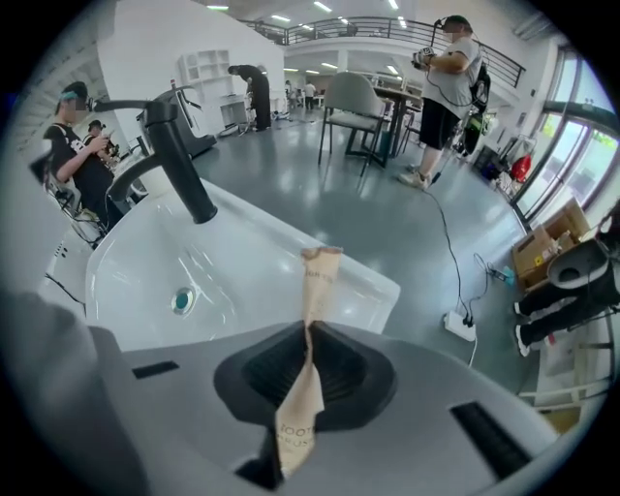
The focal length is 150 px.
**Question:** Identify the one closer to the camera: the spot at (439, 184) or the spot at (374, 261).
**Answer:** The spot at (374, 261)

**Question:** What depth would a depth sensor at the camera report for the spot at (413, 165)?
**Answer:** Approx. 1.48 m

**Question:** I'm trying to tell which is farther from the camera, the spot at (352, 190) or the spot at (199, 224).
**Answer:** The spot at (352, 190)

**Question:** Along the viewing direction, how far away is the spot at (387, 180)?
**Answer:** Approx. 1.21 m

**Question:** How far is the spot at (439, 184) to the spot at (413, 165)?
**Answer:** Approx. 0.41 m

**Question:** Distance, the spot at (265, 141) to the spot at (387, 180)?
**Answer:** Approx. 1.77 m

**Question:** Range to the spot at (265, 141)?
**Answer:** Approx. 1.79 m

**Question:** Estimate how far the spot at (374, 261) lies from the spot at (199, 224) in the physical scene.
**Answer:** Approx. 0.78 m

